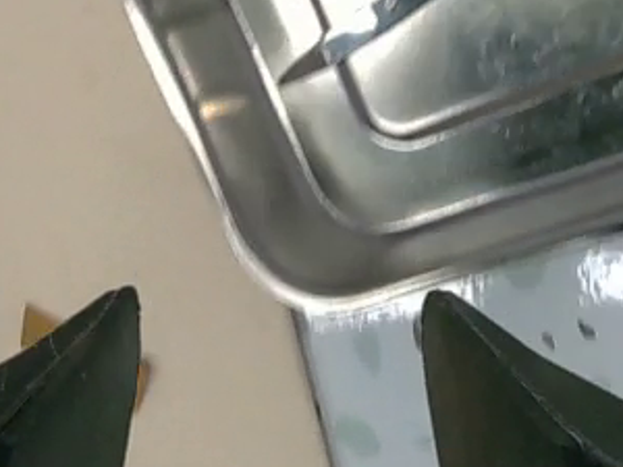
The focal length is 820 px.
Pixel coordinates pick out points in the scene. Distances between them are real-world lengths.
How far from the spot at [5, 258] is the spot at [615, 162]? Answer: 22.6 centimeters
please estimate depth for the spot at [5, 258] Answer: 31.8 centimeters
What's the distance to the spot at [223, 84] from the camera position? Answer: 24.4 centimeters
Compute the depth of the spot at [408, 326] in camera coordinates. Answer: 26.9 centimeters
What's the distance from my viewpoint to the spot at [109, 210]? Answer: 29.2 centimeters
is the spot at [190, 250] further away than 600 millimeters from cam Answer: no
